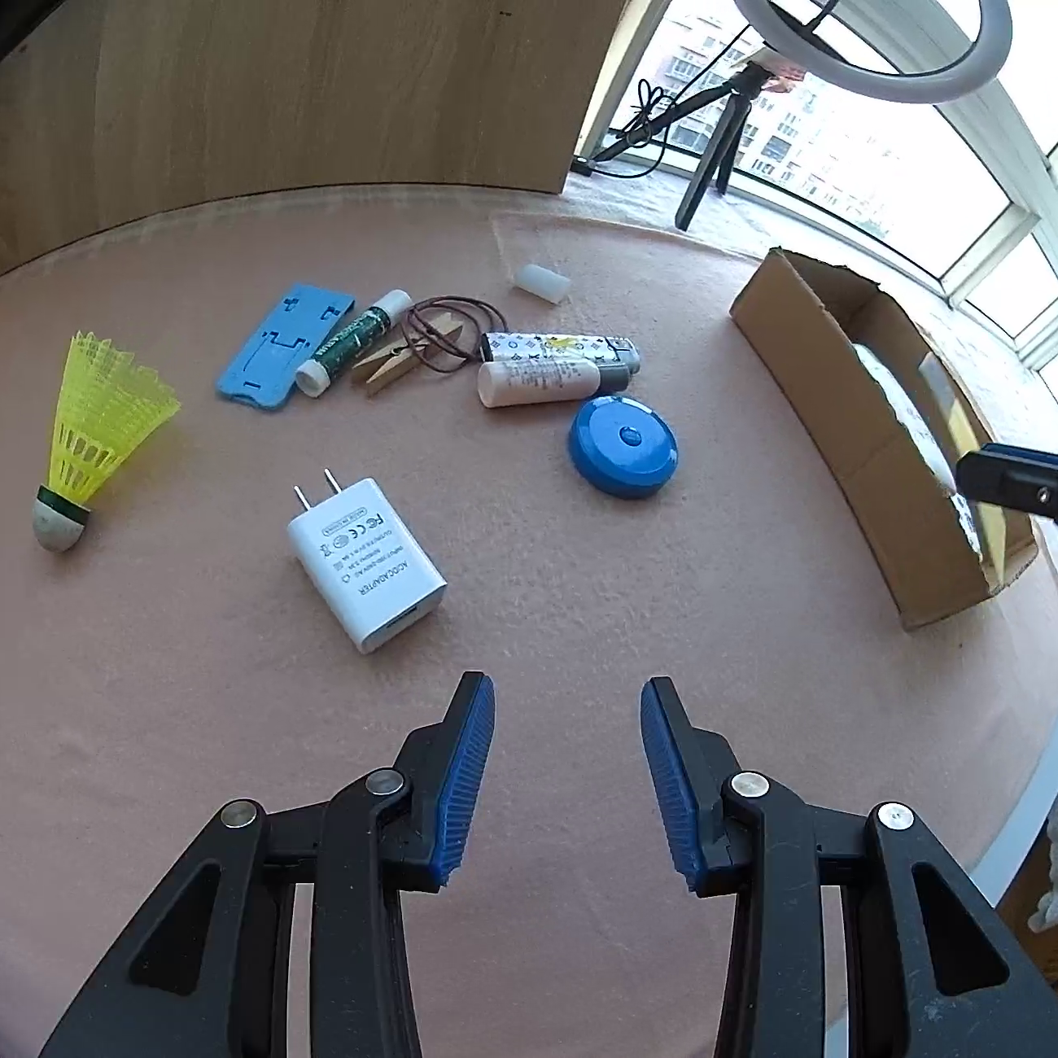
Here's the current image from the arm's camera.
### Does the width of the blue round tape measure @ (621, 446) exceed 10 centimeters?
no

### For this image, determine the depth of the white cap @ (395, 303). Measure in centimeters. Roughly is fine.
21 centimeters

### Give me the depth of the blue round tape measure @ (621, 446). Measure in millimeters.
212 millimeters

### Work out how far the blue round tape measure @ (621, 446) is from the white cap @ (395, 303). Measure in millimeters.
129 millimeters

